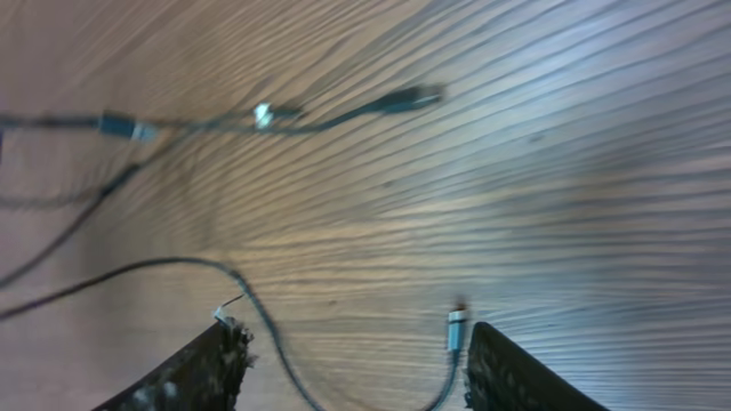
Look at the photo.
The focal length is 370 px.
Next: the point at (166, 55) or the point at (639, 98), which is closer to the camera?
the point at (639, 98)

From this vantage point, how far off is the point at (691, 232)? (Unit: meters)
0.176m

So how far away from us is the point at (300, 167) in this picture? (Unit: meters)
0.280m

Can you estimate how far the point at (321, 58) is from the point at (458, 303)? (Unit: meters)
0.188m

